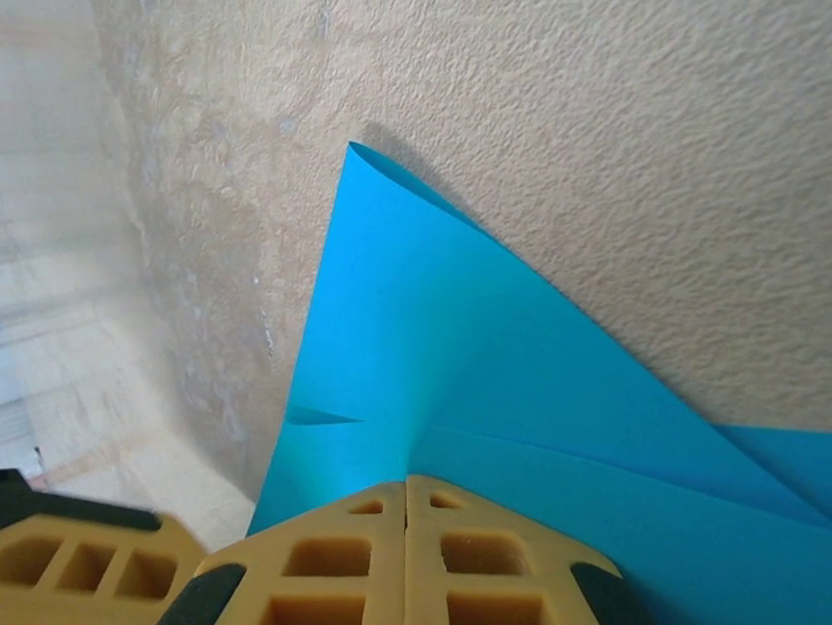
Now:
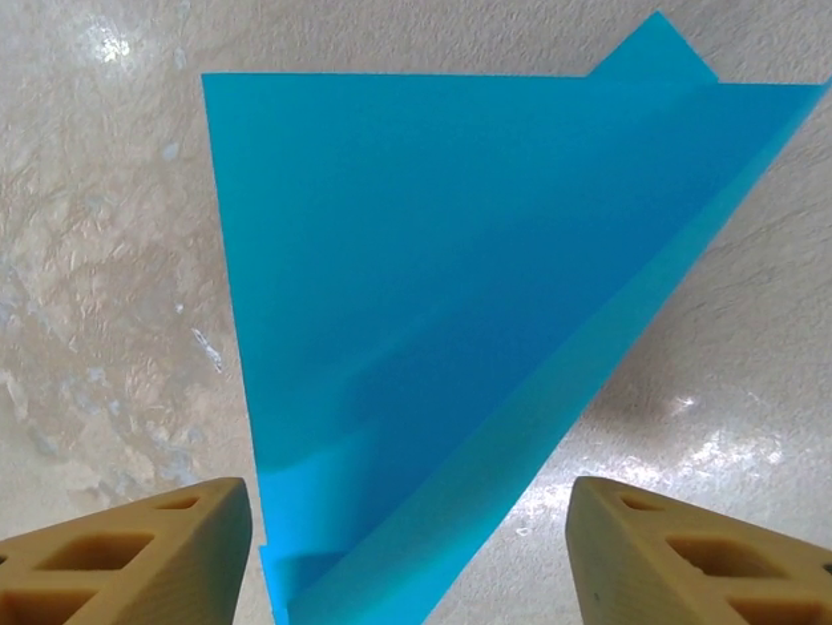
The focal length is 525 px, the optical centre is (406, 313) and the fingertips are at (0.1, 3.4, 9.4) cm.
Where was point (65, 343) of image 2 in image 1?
[177, 236]
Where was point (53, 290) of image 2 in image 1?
[178, 186]
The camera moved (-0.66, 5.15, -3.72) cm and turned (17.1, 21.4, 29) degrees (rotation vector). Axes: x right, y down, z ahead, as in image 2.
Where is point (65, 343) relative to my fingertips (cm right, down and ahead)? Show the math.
Match in image 1: (177, 236)
Lens distortion: small
Without the rotation = (177, 236) rotated by (-17.1, -21.4, -29) degrees = (-94, 615)
Shift in y = 615 - 343 = 272 px
Pixels from centre = 615 - 313 = 302 px
Depth = (focal length × move down - pixels from centre × move ahead) / shift = (525 × 5.15 - 302 × (-3.72)) / 272 = (2703.75 - (-1123.44)) / 272 = 3827.19 / 272 = 14.1 cm
Right of the camera = (x - centre x) × depth / focal length = (65 - 406) × 14.1 / 525 = -9.2 cm
Down from the camera = (y - centre y) × depth / focal length = (343 - 313) × 14.1 / 525 = 0.8 cm
Offset = (right, down, depth) - fingertips = (-9.2, 0.8, 14.1) - (0.1, 3.4, 9.4) = (-9.3, -2.6, 4.7) cm
Would closing now pinch that exact spot? no
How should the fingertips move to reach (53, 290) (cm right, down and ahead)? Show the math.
Match in image 1: (178, 186)
Lens distortion: small
Without the rotation = (178, 186) rotated by (-17.1, -21.4, -29) degrees = (-116, 552)
Shift in y = 552 - 290 = 262 px
Pixels from centre = 552 - 313 = 239 px
Depth = (focal length × move down - pixels from centre × move ahead) / shift = (525 × 5.15 - 239 × (-3.72)) / 262 = (2703.75 - (-889.08)) / 262 = 3592.83 / 262 = 13.7 cm
Right of the camera = (x - centre x) × depth / focal length = (53 - 406) × 13.7 / 525 = -9.2 cm
Down from the camera = (y - centre y) × depth / focal length = (290 - 313) × 13.7 / 525 = -0.6 cm
Offset = (right, down, depth) - fingertips = (-9.2, -0.6, 13.7) - (0.1, 3.4, 9.4) = (-9.3, -4.0, 4.3) cm
Would closing now pinch that exact spot? no
